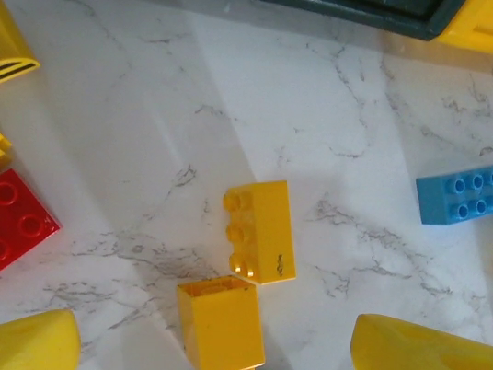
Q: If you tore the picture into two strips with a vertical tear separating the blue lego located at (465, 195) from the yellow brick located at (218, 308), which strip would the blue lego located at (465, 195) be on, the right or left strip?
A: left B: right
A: B
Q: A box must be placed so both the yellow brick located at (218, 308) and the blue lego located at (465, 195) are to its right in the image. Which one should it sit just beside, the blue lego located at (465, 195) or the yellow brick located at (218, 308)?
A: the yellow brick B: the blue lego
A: A
